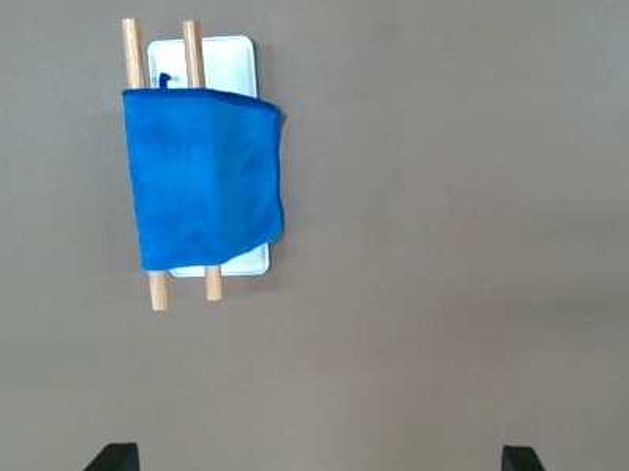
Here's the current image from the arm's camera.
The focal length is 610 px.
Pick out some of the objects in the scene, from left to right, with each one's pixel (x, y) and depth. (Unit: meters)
wooden stick: [136, 68], 0.493 m
wooden stick: [192, 29], 0.507 m
blue cloth: [204, 163], 0.520 m
white plastic tray: [228, 60], 0.610 m

